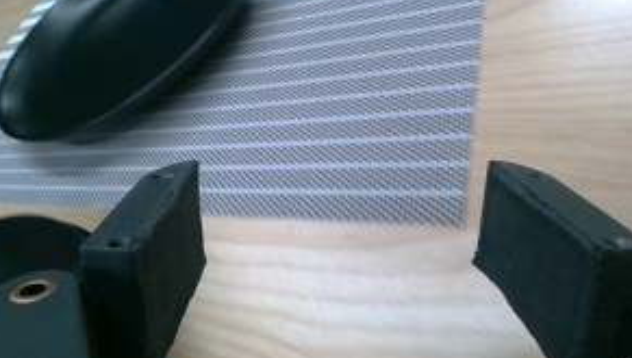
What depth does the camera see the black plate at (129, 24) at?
About 0.35 m from the camera.
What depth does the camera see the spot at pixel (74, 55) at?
About 0.35 m from the camera.
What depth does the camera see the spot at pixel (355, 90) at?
About 0.22 m from the camera.
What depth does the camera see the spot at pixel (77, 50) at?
About 0.36 m from the camera.
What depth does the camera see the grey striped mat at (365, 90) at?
About 0.22 m from the camera.
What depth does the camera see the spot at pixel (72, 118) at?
About 0.30 m from the camera.
